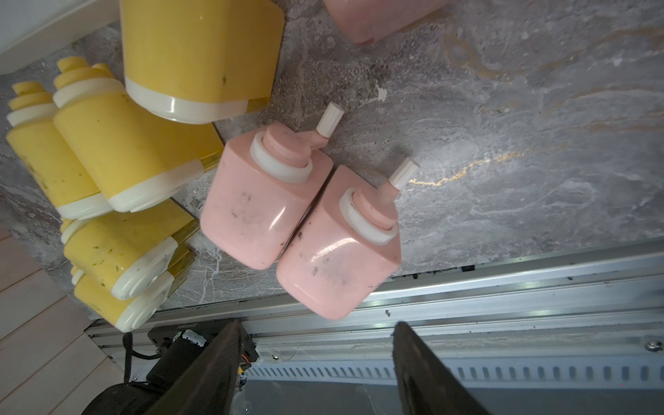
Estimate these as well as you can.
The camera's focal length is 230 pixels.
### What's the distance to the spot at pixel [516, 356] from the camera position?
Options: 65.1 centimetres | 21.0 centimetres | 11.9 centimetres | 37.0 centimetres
21.0 centimetres

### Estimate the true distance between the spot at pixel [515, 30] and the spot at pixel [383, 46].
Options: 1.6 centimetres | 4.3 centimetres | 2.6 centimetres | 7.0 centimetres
7.0 centimetres

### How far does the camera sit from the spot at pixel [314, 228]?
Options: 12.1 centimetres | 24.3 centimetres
12.1 centimetres

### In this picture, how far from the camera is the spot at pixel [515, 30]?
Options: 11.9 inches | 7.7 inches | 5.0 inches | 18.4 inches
5.0 inches

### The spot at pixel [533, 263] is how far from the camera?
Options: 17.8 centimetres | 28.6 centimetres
17.8 centimetres

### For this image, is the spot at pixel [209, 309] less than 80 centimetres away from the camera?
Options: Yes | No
Yes

